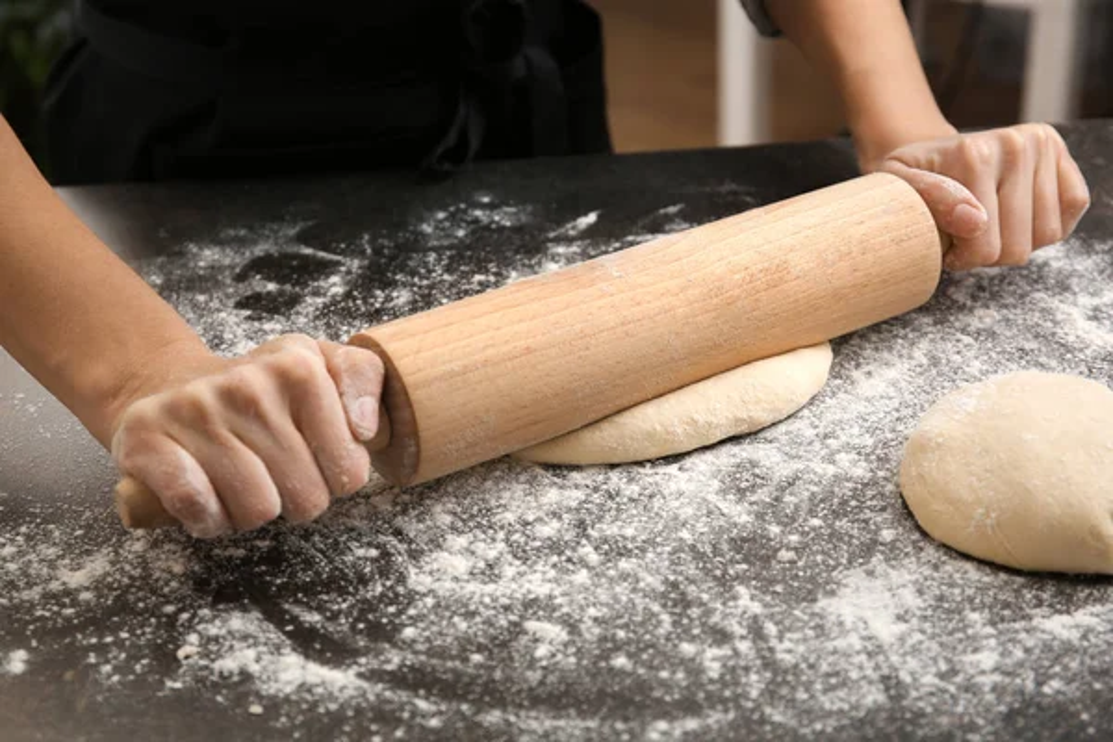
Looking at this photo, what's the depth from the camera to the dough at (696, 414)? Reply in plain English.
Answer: Looking through the camera, the dough at (696, 414) is about 727mm away.
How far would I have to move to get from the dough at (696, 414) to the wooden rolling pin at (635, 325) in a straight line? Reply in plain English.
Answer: In the real scene, the dough at (696, 414) and the wooden rolling pin at (635, 325) are separated by 42mm, point to point.
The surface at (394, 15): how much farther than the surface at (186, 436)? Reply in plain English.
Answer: From the viewpoint, the surface at (394, 15) is farther than the surface at (186, 436) by approximately 282mm.
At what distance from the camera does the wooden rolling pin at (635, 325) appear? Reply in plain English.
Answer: Relative to the camera, the wooden rolling pin at (635, 325) sits at a depth of 721mm.
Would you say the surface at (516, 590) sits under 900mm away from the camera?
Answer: Yes.
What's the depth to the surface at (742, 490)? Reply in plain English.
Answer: From the lens, the surface at (742, 490) is about 703mm away.
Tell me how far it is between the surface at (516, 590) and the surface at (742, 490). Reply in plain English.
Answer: The segment joining the surface at (516, 590) and the surface at (742, 490) has a length of 100mm.
